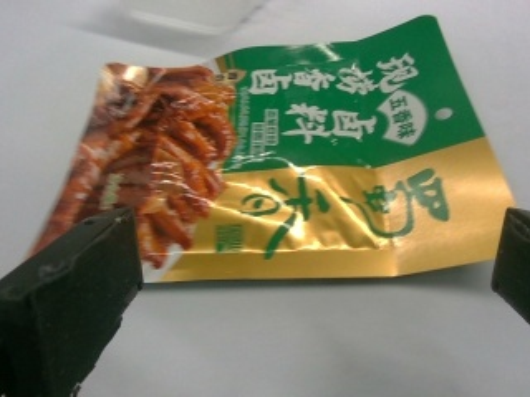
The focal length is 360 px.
**Question:** How big is the packet along its longest side (inches)? Tell me briefly.
**Answer:** Looks like 8.8in.

**Question:** Could you estimate how far the packet is from the camera (inches)? Tell me briefly.
**Answer:** I'd estimate 7.5in.

